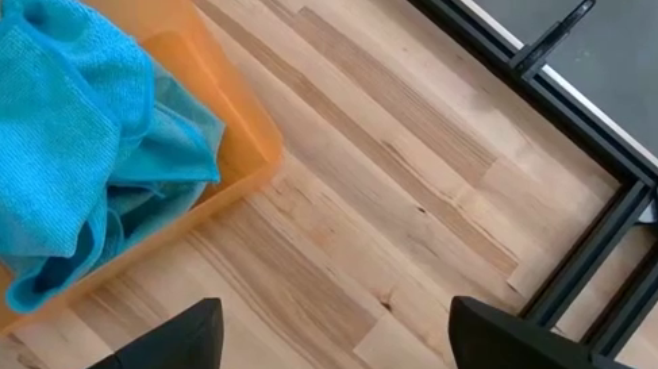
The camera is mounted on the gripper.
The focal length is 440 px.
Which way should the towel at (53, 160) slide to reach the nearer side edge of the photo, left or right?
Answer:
Left.
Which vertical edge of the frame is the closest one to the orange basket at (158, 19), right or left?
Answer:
Left.
